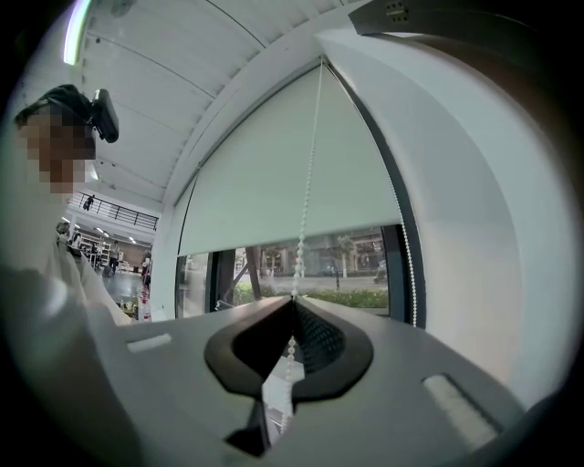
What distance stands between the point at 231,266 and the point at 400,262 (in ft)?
2.601

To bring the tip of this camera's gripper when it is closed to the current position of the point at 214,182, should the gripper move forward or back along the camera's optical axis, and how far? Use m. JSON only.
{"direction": "forward", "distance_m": 0.848}

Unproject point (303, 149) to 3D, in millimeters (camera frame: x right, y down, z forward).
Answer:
(25, -298, 470)

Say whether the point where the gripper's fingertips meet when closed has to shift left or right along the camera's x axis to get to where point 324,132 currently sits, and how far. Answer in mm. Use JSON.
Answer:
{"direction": "right", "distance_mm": 107}

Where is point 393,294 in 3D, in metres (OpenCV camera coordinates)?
(0.221, 0.148, 0.259)

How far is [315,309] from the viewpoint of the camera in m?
0.082

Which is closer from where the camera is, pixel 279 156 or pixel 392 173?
pixel 392 173

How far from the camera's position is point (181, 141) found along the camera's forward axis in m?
1.414

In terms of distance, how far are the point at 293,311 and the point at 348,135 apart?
1.594ft

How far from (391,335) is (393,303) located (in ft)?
0.973

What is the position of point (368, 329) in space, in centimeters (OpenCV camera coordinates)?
(3.6, 5.0, 5.5)

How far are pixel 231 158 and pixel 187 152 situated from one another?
1324mm

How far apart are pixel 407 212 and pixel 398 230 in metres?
0.050

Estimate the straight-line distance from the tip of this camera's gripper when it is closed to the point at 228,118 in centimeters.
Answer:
164.3

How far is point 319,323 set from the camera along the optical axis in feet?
0.239

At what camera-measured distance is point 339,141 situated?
0.387m

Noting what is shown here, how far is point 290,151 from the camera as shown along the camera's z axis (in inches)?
20.09

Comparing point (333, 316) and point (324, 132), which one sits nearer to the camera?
point (333, 316)

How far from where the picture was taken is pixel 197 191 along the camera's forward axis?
1.255 metres

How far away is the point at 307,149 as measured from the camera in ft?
1.507

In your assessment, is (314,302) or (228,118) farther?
(228,118)

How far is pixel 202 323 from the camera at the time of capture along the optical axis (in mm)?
55

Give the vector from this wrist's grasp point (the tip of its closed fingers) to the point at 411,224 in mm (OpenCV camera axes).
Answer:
(257, -63, 144)

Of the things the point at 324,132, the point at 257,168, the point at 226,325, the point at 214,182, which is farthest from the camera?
the point at 214,182

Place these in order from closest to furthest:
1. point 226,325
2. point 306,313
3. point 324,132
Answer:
point 226,325, point 306,313, point 324,132

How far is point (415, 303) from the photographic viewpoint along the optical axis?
21.3 cm

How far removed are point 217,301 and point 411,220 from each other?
92.1cm
